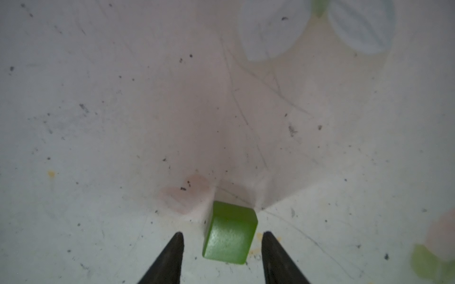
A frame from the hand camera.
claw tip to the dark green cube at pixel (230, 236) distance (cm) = 0.6
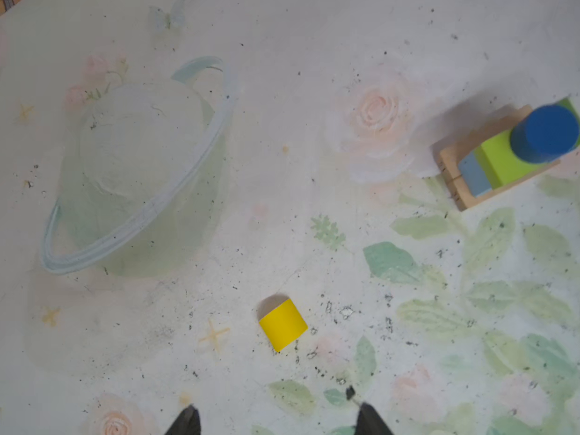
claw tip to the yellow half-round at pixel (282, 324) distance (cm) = 17.9
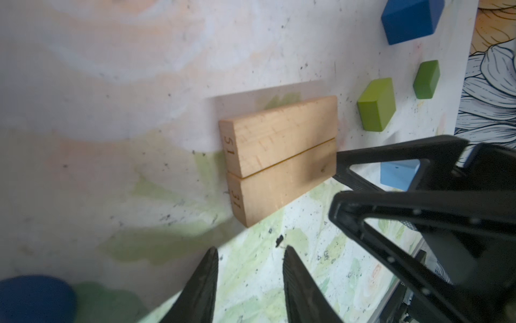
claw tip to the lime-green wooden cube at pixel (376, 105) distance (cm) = 14.2
